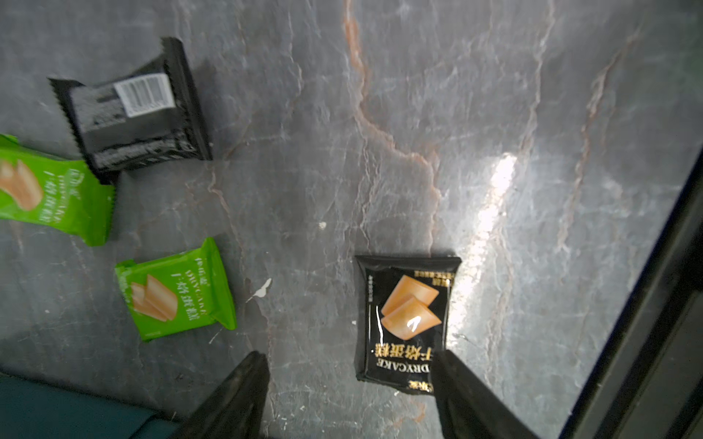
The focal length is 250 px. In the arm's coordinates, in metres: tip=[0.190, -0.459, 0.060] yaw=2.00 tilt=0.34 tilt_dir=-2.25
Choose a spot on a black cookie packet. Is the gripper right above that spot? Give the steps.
Black cookie packet: pixel (406, 322)
Going straight down, the gripper lands at: (362, 299)
Offset right in the image ≈ 0.025 m
Offset up in the image ≈ -0.004 m
Image right, in the arm's axes = (cos(yaw), sin(yaw)) = (cos(2.00), sin(2.00)) = (-0.416, 0.909)
Image up, in the arm's axes = (-sin(yaw), cos(yaw)) = (-0.909, -0.416)
Move = offset right * image right + offset up * image up = 0.025 * (-0.416, 0.909) + (-0.004) * (-0.909, -0.416) = (-0.007, 0.024) m
Goal = tip + move = (0.190, -0.459) + (-0.007, 0.024) = (0.183, -0.435) m
Distance to move = sqrt((-0.007)^2 + 0.024^2) = 0.025 m
Lined up (within 0.02 m)? 0.025 >= 0.02, so no
